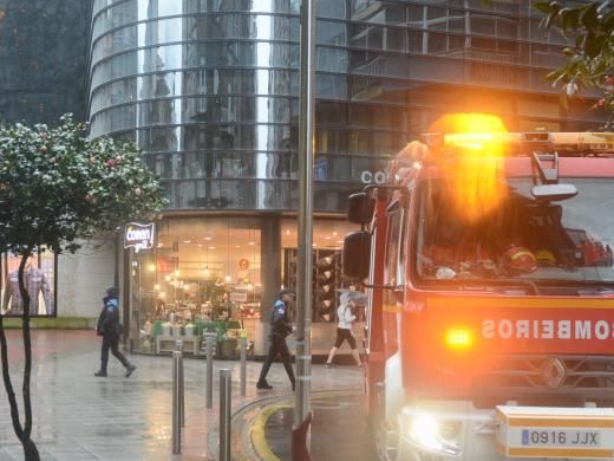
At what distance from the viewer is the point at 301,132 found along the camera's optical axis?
5854mm

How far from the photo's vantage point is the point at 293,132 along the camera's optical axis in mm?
26425

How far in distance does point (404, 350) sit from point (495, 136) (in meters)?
2.00

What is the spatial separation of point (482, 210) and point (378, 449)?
101 inches

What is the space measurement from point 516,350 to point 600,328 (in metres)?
0.62

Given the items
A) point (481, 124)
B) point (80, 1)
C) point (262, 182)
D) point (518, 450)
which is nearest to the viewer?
point (518, 450)

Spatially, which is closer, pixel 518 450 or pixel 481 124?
pixel 518 450

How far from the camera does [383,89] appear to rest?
2709 centimetres

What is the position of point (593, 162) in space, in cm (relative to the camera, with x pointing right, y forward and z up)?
(225, 812, 53)

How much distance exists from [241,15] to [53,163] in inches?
705

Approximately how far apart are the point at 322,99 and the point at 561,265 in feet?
63.1

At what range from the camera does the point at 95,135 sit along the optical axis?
1153 inches

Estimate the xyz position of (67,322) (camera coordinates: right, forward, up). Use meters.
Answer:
(-8.95, 36.84, -3.42)

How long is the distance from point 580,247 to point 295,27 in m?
20.0

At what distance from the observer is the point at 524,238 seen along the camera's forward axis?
25.6ft

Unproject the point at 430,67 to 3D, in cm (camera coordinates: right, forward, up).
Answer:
(332, 2771, 439)

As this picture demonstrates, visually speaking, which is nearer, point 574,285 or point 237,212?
point 574,285

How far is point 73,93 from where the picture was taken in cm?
3985

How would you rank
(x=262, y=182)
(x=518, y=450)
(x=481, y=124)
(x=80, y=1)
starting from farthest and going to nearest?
(x=80, y=1)
(x=262, y=182)
(x=481, y=124)
(x=518, y=450)

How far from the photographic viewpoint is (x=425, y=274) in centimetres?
774

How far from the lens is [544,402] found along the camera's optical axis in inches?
290

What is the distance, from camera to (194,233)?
1059 inches

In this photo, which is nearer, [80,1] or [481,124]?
[481,124]
